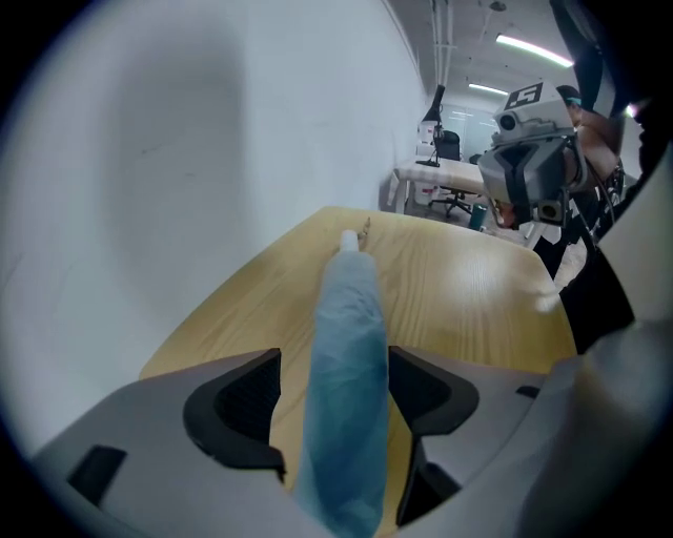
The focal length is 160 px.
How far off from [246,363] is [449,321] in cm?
21.0

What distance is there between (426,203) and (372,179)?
65.16 inches

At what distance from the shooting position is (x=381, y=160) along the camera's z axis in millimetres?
794

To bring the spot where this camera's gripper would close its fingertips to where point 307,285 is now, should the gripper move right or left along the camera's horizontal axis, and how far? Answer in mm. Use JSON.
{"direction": "left", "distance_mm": 53}

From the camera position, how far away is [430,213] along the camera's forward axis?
184.0 centimetres

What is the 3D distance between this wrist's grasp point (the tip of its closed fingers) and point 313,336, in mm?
80

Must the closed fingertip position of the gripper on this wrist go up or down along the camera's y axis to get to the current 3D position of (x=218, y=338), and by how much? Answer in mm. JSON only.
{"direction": "down", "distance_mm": 43}

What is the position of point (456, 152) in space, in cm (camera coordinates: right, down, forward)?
(156.6, -153.2, 149.7)

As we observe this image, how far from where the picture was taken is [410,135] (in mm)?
1390

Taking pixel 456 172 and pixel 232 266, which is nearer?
pixel 232 266

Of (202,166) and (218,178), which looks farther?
(218,178)

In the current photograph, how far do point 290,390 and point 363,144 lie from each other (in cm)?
80.7

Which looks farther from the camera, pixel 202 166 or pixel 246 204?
pixel 246 204

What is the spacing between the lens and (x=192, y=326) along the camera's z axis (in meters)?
0.196

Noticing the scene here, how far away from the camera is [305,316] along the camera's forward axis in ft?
0.653

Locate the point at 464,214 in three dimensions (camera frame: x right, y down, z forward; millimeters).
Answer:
(1735, -751, 1763)

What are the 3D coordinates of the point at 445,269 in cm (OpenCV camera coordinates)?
(17.6, 0.0, 23.0)

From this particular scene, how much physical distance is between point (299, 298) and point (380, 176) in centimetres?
91.3

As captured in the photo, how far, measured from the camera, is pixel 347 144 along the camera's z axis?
1.567 ft

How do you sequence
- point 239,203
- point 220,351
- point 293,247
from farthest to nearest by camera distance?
1. point 293,247
2. point 239,203
3. point 220,351

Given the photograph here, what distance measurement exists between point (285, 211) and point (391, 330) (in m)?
0.332

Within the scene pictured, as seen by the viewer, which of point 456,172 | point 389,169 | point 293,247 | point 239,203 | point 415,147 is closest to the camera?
point 239,203

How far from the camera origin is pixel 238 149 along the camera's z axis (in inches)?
8.22

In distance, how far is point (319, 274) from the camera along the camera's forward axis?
0.838ft

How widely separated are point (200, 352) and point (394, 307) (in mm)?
274

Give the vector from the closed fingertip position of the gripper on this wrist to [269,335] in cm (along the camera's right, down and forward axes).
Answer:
(-9.3, 3.0, 7.3)

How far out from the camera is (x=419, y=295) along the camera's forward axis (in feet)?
0.661
